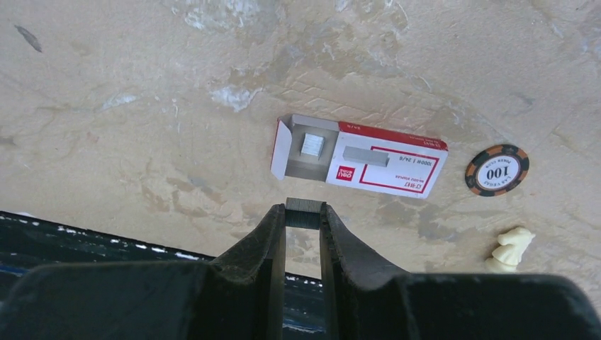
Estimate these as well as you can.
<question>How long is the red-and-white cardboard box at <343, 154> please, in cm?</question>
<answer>10.3 cm</answer>
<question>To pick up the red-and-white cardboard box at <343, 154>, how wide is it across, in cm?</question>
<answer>3.9 cm</answer>
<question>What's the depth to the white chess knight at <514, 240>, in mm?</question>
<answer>229 mm</answer>
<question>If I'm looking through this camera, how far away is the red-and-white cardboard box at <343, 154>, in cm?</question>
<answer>18.4 cm</answer>
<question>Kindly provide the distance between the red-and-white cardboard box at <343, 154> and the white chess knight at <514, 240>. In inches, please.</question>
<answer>6.1 in</answer>
